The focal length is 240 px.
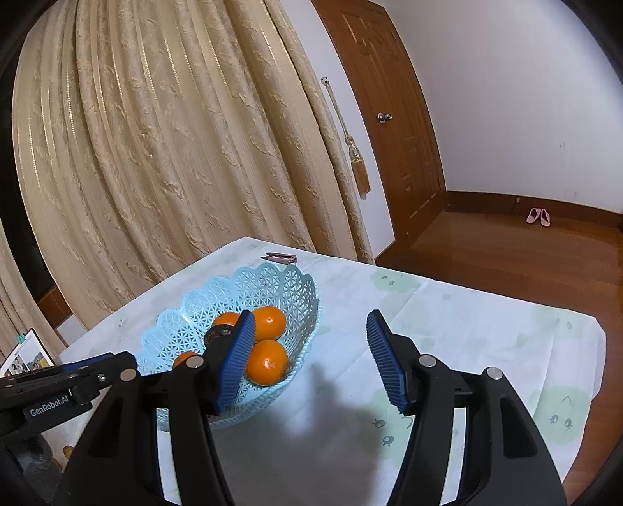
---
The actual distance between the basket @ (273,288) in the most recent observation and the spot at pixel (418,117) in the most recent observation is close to 2.02 m.
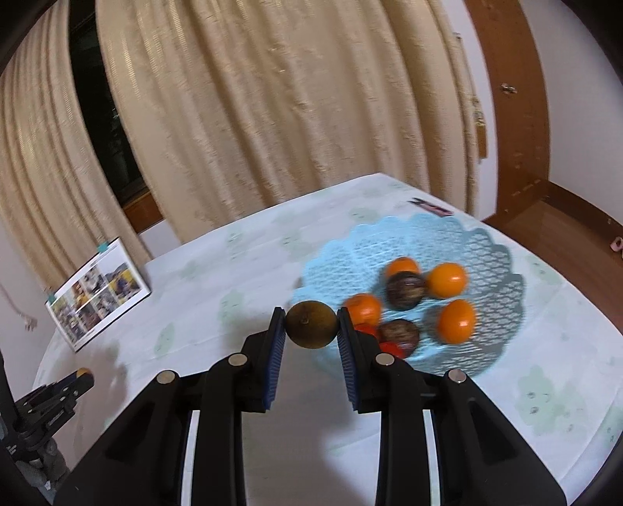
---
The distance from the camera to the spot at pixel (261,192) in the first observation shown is 0.83 m.
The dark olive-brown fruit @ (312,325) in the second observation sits 0.11 m from the camera.
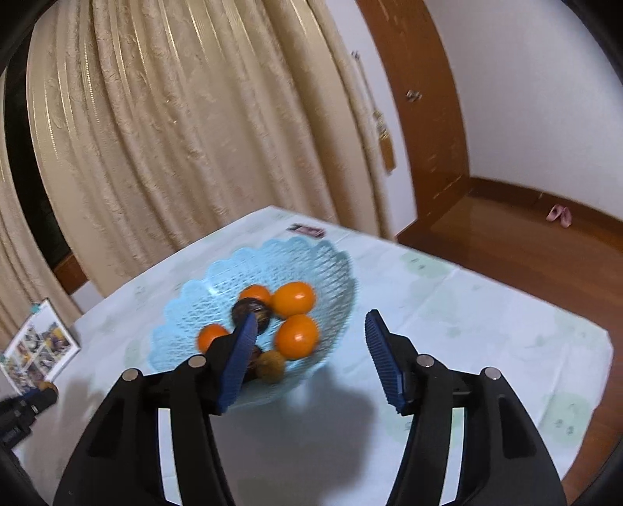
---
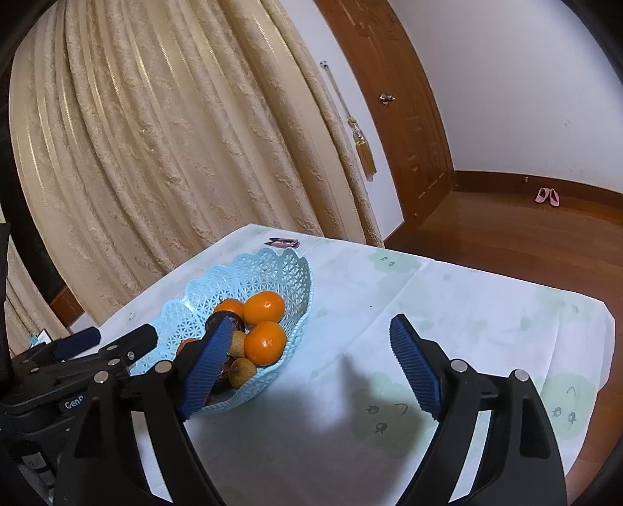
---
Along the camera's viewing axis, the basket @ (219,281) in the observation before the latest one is 0.28 m out.
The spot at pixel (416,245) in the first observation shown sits 1.73 m from the camera.
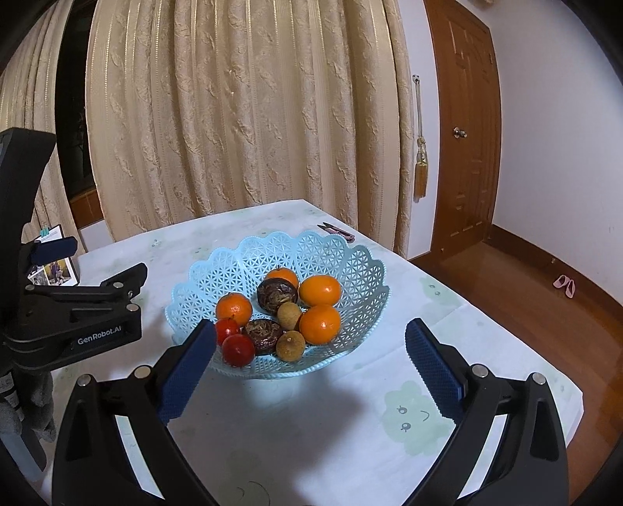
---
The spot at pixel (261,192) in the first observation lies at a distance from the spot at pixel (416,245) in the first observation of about 1.36 m.
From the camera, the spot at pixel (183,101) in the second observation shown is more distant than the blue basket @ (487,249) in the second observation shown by 0.27 m.
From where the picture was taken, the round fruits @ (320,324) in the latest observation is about 0.20 m away.
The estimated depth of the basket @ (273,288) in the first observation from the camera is 0.27 m.
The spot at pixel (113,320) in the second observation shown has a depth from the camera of 0.38 m.
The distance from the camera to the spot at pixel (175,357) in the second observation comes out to 0.26 m.
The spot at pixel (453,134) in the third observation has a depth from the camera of 1.52 m.
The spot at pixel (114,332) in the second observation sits 0.35 m from the camera.
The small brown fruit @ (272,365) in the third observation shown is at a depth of 0.17 m.
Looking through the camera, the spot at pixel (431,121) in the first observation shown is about 1.75 m away.
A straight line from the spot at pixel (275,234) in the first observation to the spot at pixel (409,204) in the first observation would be 1.16 m long.
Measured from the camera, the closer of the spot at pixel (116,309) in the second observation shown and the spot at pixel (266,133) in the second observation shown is the spot at pixel (116,309) in the second observation shown.
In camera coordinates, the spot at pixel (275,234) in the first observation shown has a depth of 0.90 m.
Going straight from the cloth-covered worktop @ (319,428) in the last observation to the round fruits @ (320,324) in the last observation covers 0.09 m.
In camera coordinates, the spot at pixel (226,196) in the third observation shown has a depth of 0.72 m.
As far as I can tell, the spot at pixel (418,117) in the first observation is 1.60 m from the camera.
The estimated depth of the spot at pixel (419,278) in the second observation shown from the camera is 0.21 m.
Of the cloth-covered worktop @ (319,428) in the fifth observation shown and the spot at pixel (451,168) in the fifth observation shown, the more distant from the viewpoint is the spot at pixel (451,168) in the fifth observation shown.
